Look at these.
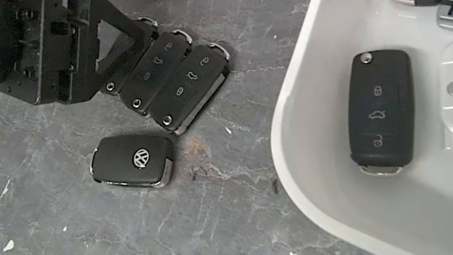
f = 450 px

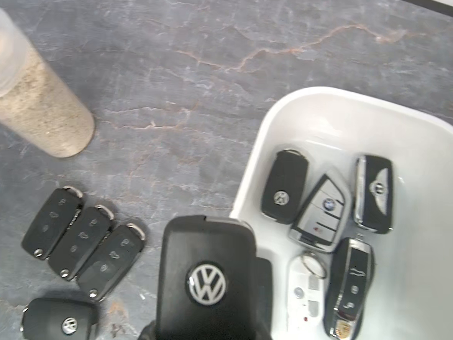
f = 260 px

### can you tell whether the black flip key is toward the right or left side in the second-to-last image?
right

